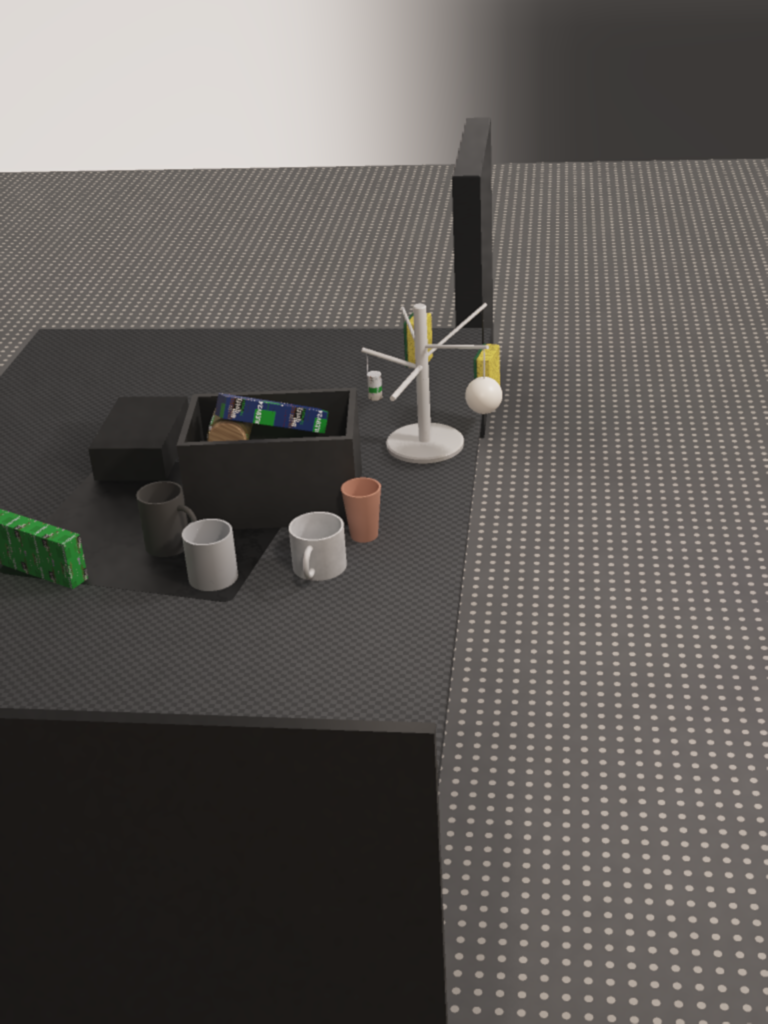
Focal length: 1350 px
width across the mug @ 317,546:
9 centimeters
the ball est. width:
6 centimeters
the box @ 271,413 depth from viewpoint:
235 centimeters
